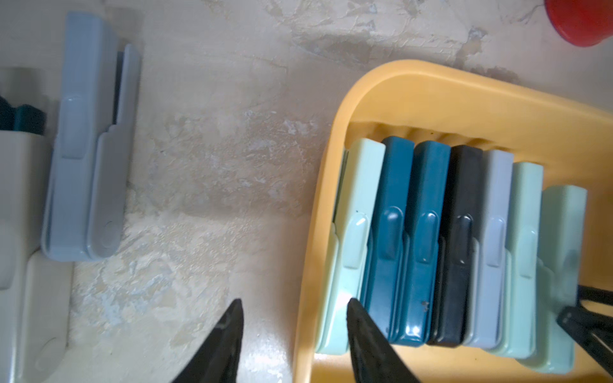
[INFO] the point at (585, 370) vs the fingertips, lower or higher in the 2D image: lower
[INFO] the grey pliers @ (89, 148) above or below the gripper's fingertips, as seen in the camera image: above
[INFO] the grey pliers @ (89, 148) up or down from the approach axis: up
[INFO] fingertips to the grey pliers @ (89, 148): 15 centimeters
